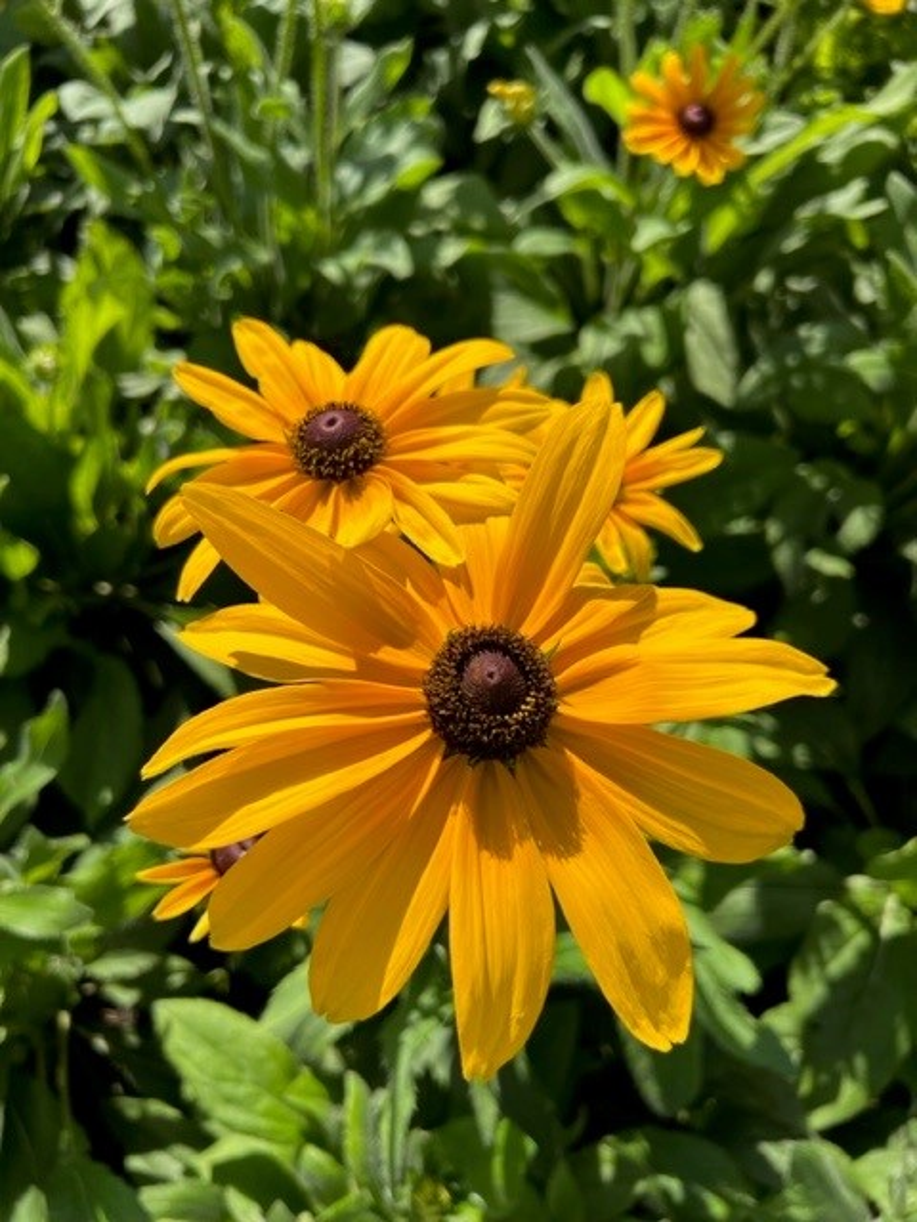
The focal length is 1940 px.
Taking its longest dimension, the yellow petal near 495,925 measures about 41 mm.
The yellow petal near 495,925 measures 14 mm across.
Between the green leaf near 237,1072 and the yellow petal near 495,925, the more distant from the lens is the green leaf.
The true width of the green leaf near 237,1072 is 19 mm.
To fit around the flower disc florets near 490,694, the fingers should spread 19 mm.
The z-distance from the camera to the flower disc florets near 490,694 is 266 mm.
